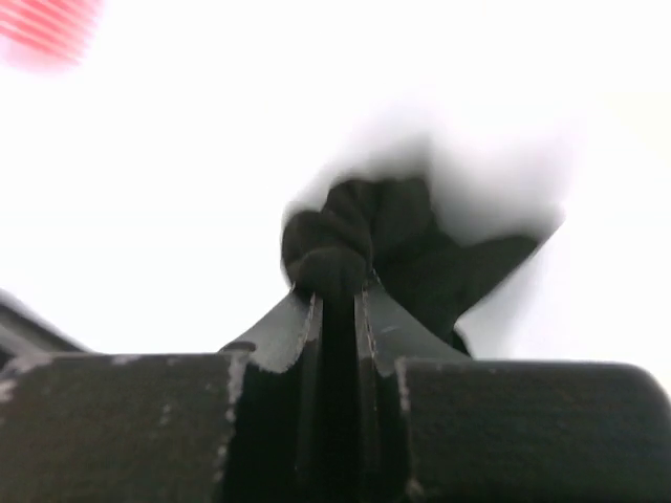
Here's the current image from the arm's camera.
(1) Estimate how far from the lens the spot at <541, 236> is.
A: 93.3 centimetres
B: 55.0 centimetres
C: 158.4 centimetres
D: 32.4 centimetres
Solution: D
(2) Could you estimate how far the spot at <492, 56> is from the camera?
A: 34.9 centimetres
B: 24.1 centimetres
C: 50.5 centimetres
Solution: A
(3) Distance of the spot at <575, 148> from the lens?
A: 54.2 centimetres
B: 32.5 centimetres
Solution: B
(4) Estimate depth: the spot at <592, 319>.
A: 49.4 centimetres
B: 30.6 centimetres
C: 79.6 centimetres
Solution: B
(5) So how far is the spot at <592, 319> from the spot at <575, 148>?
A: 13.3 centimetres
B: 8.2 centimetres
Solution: A
